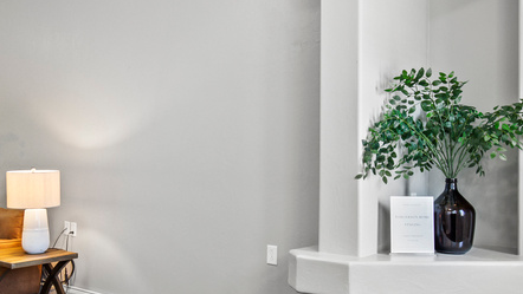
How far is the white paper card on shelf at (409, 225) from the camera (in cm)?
253.7
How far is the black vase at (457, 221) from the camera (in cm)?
256.8
